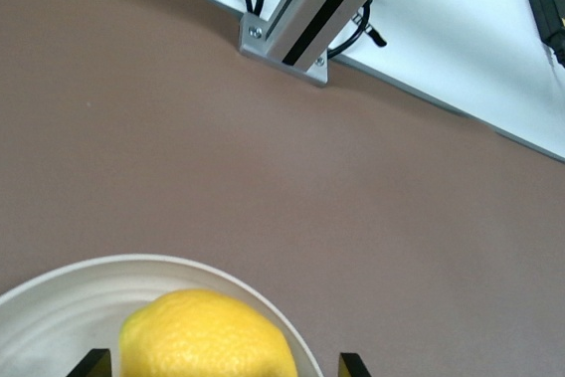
(1) Tapping the beige-white plate at <18, 347> on its left edge sends it which way, away from the centre or toward the centre of the image?
A: away from the centre
B: toward the centre
Solution: B
(2) After a pan to centre the beige-white plate at <18, 347> that goes twice as far as needed, on which side of centre does the beige-white plate at <18, 347> end up, right or left?
A: right
B: left
Solution: A
